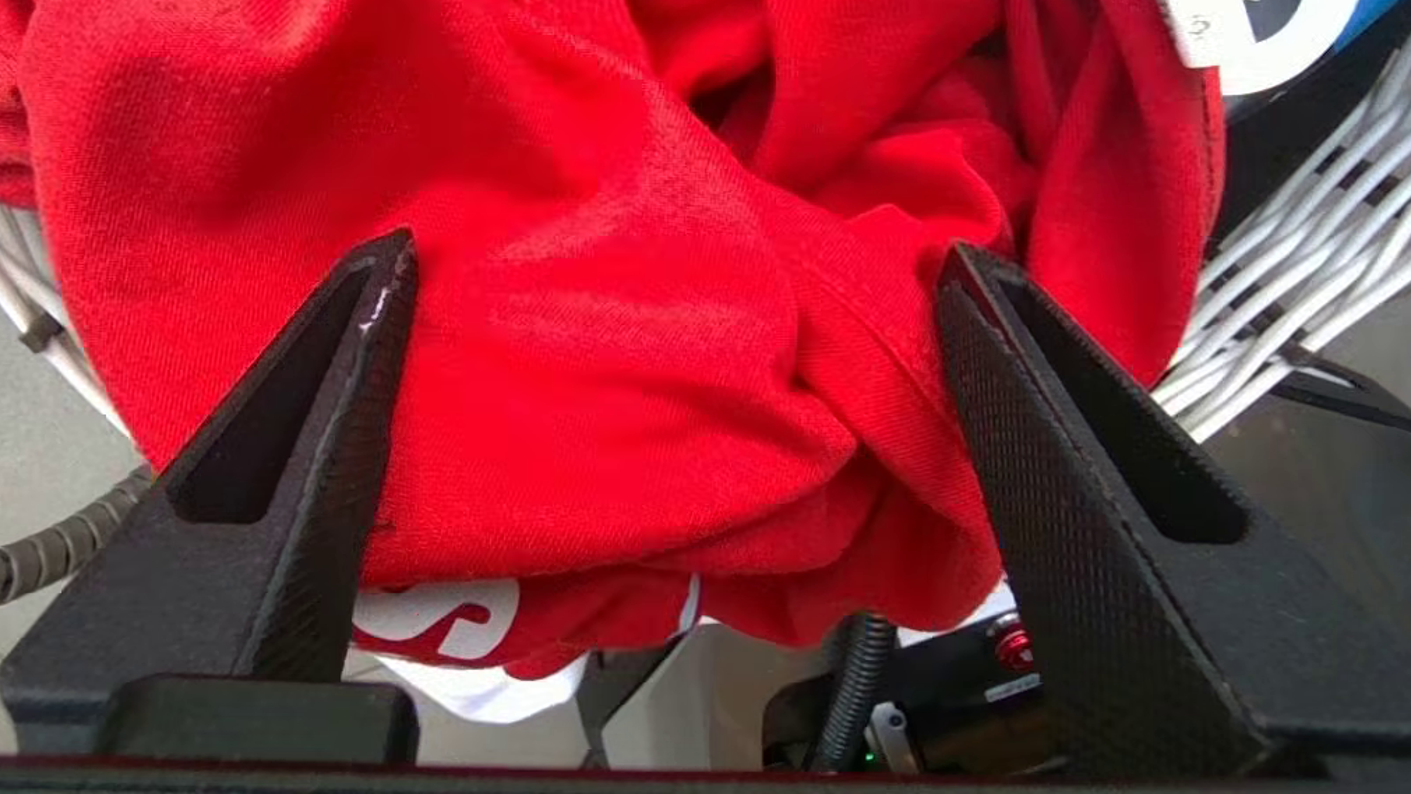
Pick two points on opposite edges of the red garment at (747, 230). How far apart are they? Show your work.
True size ≈ 15.4 cm
Edges: (46, 230), (1206, 230)
Size in the image = 1206 − 46 = 1160 px
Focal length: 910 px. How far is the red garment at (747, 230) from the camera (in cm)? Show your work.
Depth = focal length × true size ÷ size in the image = 910 × 15.4 ÷ 1160 = 12.1 cm
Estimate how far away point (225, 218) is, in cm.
11.0
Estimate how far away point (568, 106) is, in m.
0.113
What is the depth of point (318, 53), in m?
0.101
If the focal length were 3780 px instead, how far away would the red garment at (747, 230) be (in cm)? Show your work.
Depth = focal length × true size ÷ size in the image = 3780 × 15.4 ÷ 1160 = 50.2 cm
